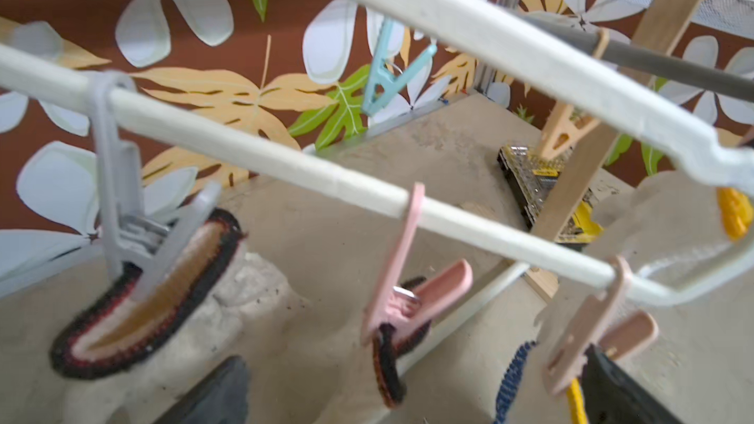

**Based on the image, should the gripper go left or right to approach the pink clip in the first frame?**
right

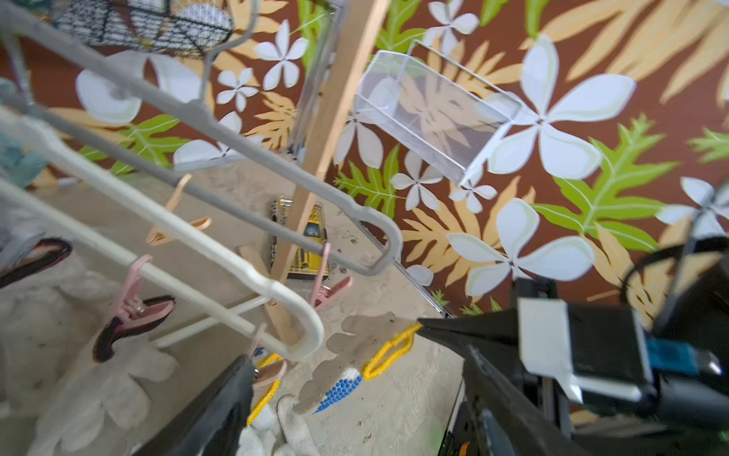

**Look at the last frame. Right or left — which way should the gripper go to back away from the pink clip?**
right

